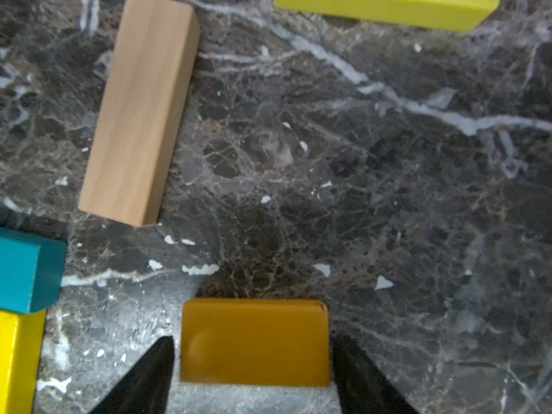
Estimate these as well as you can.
The TCP must translate sideways to align with the short yellow block near x=449, y=15, by 8.2 centimetres to the right.
The short yellow block near x=449, y=15 lies ahead of the gripper tips, along the gripper axis, by 6.0 centimetres.
In the camera picture, the vertical way to aim at the short yellow block near x=449, y=15 is up.
